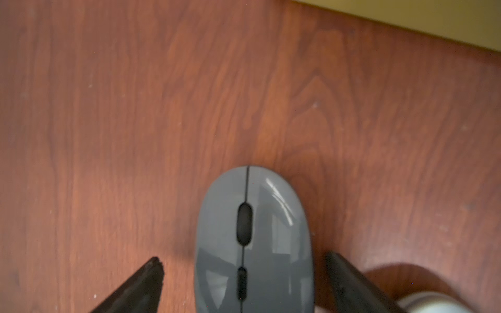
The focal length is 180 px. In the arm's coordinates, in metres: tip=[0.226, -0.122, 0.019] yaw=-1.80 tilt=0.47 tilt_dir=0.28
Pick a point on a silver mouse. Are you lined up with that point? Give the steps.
Silver mouse: pixel (274, 238)
Going straight down, the gripper lands at: (246, 260)
Error right in the image: about 0.015 m
Error up in the image: about 0.016 m
Image right, in the arm's axes = (cos(yaw), sin(yaw)) = (cos(-1.80), sin(-1.80)) = (-0.227, -0.974)
Image up, in the arm's axes = (-sin(yaw), cos(yaw)) = (0.974, -0.227)
Move = error right * image right + error up * image up = 0.015 * (-0.227, -0.974) + 0.016 * (0.974, -0.227) = (0.012, -0.018) m
Target = tip + move = (0.226, -0.122) + (0.012, -0.018) = (0.238, -0.140) m
Length of the move = sqrt(0.012^2 + (-0.018)^2) = 0.022 m
Lined up (within 0.02 m)? 0.022 >= 0.02, so no
